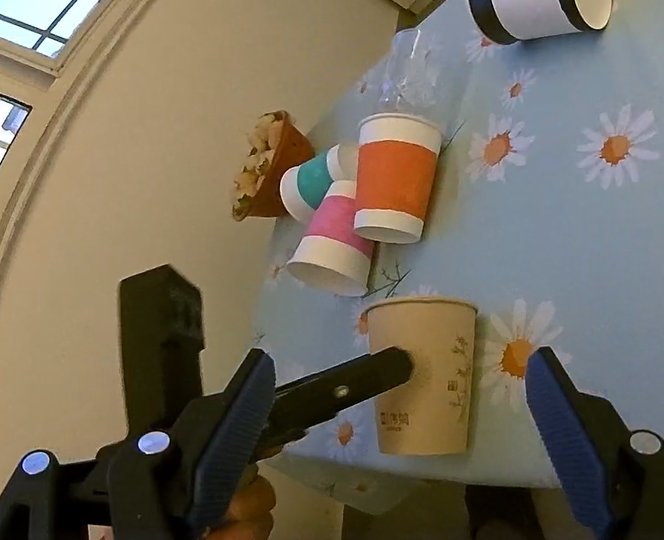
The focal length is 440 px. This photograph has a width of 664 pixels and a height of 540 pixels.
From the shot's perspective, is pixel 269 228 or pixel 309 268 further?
pixel 269 228

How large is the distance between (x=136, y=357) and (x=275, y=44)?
1232mm

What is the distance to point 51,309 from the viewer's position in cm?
72.5

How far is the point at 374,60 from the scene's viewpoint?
1415 mm

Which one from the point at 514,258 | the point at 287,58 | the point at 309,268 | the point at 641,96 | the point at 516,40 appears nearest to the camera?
the point at 641,96

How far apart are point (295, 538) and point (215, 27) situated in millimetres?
1336

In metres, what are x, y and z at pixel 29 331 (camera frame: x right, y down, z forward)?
(-0.585, 0.122, 0.689)

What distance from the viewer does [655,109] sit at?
18.0 cm

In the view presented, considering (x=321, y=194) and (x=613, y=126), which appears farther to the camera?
(x=321, y=194)

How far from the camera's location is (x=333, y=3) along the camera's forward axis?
54.50 inches

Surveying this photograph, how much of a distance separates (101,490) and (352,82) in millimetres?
1412

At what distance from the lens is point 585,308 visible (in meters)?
0.198

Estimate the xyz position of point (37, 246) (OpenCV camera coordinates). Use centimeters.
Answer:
(-59.5, -3.6, 73.3)

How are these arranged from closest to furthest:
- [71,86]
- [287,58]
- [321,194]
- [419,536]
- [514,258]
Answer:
[514,258] < [321,194] < [419,536] < [71,86] < [287,58]

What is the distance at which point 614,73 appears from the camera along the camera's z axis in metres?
0.210

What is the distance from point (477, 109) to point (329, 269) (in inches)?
7.18

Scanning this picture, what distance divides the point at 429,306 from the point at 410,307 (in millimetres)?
10

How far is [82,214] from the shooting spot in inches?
31.50

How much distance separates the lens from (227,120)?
1.047 meters

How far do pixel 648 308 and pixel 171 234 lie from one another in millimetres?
889

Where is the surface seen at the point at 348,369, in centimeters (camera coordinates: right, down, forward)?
(0.7, 4.7, 20.6)

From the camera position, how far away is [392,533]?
79.4 cm

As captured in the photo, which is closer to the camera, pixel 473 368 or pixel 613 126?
pixel 613 126
